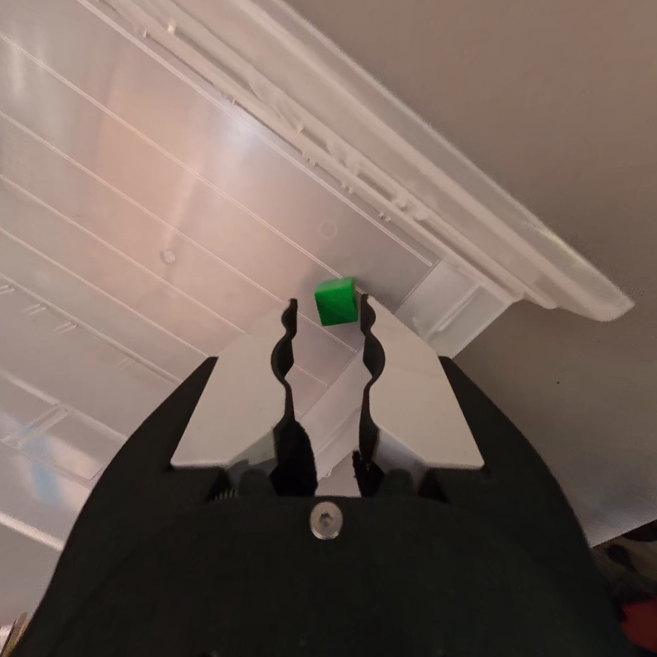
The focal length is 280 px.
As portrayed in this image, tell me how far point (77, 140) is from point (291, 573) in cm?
21.9

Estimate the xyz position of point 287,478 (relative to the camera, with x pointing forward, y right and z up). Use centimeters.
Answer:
(17.8, -2.7, -9.7)

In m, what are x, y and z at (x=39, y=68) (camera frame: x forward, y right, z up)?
(0.138, -0.145, 0.130)

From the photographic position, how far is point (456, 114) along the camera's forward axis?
0.406ft

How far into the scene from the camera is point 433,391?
3.15 inches

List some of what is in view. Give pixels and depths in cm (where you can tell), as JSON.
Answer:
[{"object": "clear plastic bin", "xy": [409, 170]}, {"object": "small green cube", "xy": [336, 302], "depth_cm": 14.3}]

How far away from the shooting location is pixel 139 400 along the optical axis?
192 mm

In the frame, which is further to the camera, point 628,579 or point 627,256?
point 628,579

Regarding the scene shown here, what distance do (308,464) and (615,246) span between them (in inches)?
8.12

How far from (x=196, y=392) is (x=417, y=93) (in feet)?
0.498

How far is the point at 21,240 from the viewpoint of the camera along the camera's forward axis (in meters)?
0.180

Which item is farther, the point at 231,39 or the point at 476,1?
the point at 476,1

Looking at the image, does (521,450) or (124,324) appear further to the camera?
(124,324)

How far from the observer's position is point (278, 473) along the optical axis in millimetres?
178

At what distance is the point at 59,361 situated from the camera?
18.1cm

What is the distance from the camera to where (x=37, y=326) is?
0.188 meters

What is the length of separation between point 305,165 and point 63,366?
19.8cm

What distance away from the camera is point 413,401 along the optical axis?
0.077 meters
